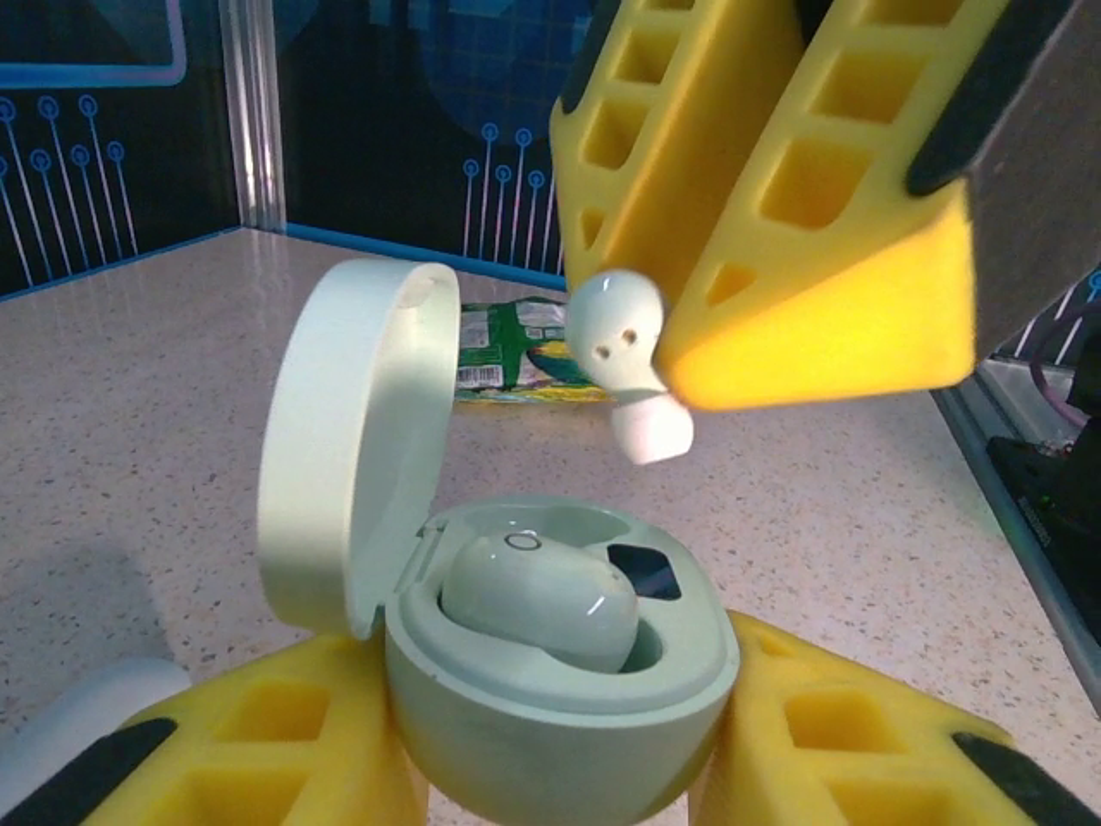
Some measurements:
Suppose the photo is turned upside down. Does the white earbud at pixel (528, 589) end up nearer the top than the lid?
Yes
In the picture, is moving to the lid from the centre a move away from or towards the right edge?
Away from
Mirror this picture across its horizontal midline: is the lid now right or left of centre?
Left
In top-left-origin pixel coordinates, would checking whether the y of the white earbud at pixel (528, 589) exceeds the y of the lid return true?
Yes
